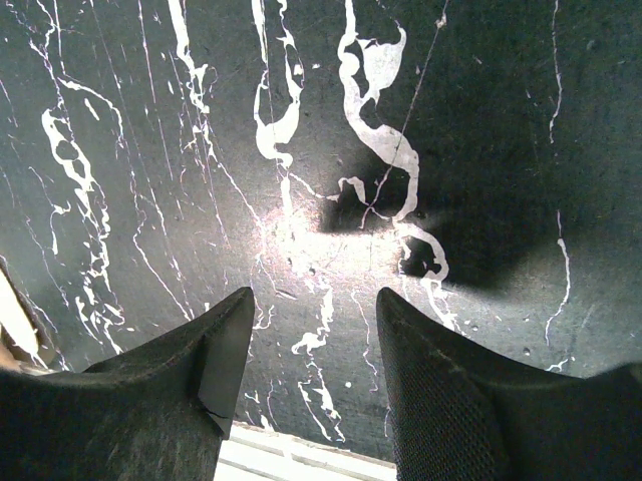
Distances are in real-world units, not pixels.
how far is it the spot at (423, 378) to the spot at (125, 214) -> 186 millimetres
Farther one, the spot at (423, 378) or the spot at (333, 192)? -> the spot at (333, 192)
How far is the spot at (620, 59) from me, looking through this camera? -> 105 millimetres
